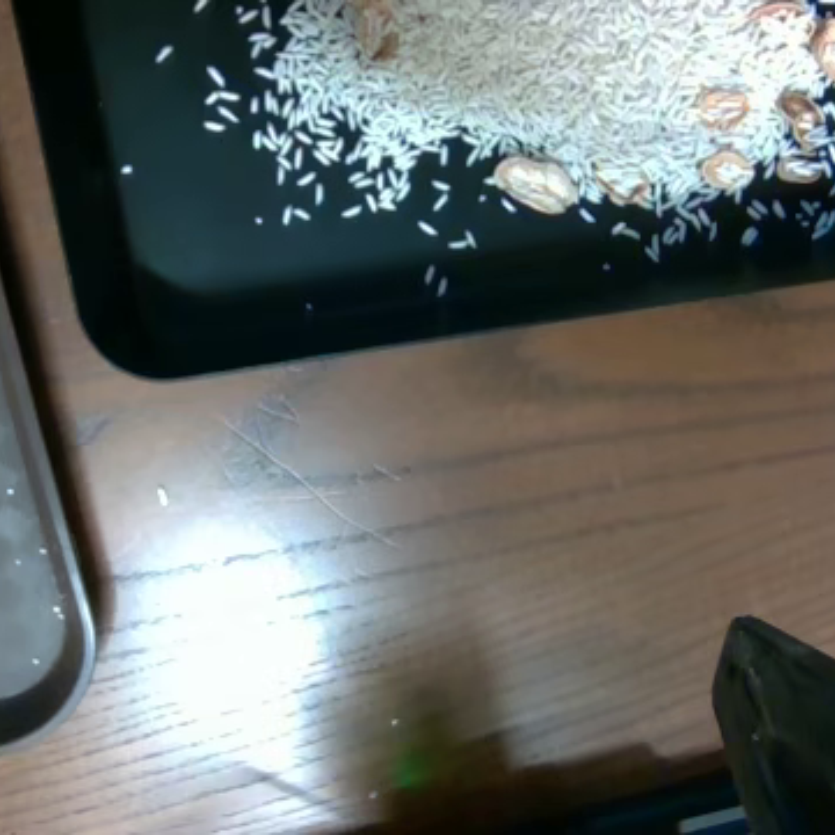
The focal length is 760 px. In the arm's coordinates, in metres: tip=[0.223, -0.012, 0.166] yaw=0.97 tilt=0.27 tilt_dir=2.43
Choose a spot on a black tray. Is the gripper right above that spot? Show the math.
Black tray: pixel (214, 293)
Where the gripper would land: (316, 429)
Offset right in the image ≈ -0.036 m
Offset up in the image ≈ 0.048 m
Image right, in the arm's axes = (cos(yaw), sin(yaw)) = (cos(0.97), sin(0.97)) = (0.565, 0.825)
Image up, in the arm's axes = (-sin(yaw), cos(yaw)) = (-0.825, 0.565)
Move = offset right × image right + offset up × image up = -0.036 × (0.565, 0.825) + 0.048 × (-0.825, 0.565) = (-0.060, -0.003) m
Target = tip + move = (0.223, -0.012) + (-0.060, -0.003) = (0.163, -0.015) m
Distance to move = √((-0.060)² + (-0.003)²) = 0.060 m
Lined up (within 0.02 m)? 0.060 ≥ 0.02, so no
